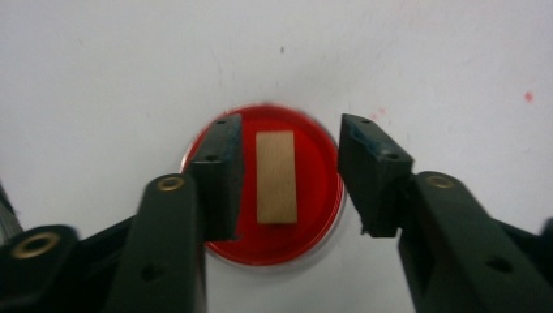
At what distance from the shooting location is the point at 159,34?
0.556 feet

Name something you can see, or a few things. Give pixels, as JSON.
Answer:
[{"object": "small wooden block", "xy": [275, 176]}]

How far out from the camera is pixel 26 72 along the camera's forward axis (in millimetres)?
170

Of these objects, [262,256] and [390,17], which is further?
[390,17]

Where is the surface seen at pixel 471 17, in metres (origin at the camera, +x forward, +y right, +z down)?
(0.158, 0.111, -0.078)

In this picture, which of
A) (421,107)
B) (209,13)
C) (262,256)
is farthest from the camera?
(209,13)

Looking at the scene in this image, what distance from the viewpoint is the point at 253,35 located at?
0.541ft

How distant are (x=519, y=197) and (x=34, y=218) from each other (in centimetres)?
24.7

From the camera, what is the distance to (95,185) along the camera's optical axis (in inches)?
5.93

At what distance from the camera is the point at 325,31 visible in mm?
162

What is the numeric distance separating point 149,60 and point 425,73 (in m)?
0.157

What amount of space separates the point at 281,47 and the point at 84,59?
0.119 metres

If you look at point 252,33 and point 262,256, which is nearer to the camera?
point 262,256

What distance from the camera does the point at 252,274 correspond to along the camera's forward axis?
0.443 ft

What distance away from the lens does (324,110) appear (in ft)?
0.498

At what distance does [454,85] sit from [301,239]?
0.378 feet

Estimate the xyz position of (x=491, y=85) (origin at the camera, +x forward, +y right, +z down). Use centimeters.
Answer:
(14.8, 11.4, -3.7)

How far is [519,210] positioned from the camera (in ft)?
0.438
